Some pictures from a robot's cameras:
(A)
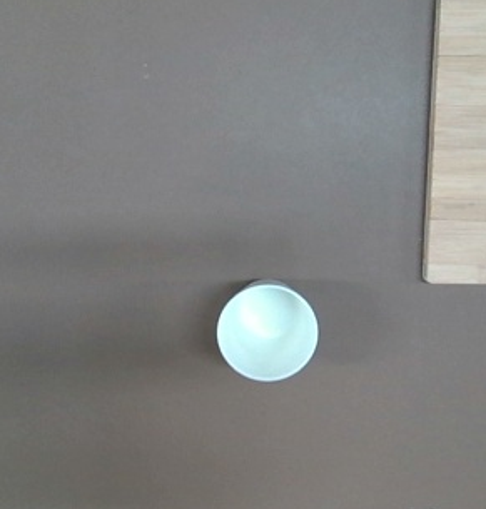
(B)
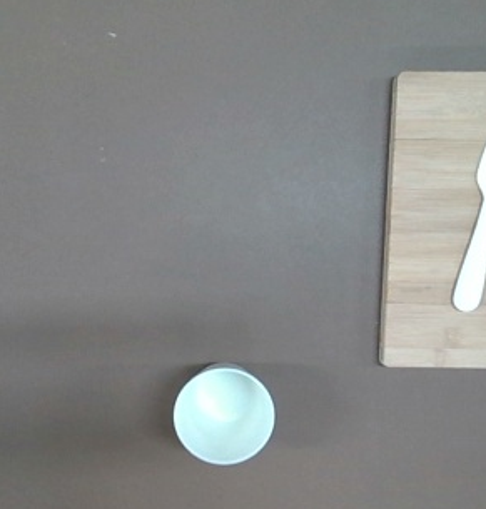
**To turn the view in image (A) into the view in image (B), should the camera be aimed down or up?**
up

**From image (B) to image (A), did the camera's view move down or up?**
down

